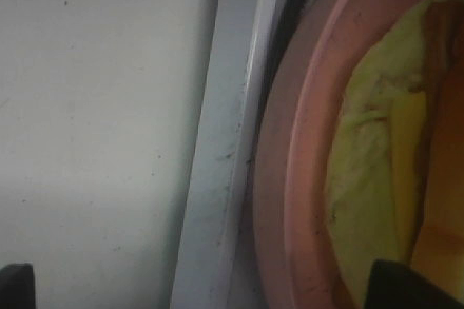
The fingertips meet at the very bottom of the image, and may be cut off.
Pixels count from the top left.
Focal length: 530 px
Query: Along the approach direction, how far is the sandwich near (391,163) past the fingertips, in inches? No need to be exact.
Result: Ignoring sideways offset, the sandwich near (391,163) is ahead of the fingertips along the tool axis by 3 in.
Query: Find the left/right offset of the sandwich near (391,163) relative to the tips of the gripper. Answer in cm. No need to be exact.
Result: With respect to the gripper tips, the lateral displacement of the sandwich near (391,163) is 7 cm to the right.
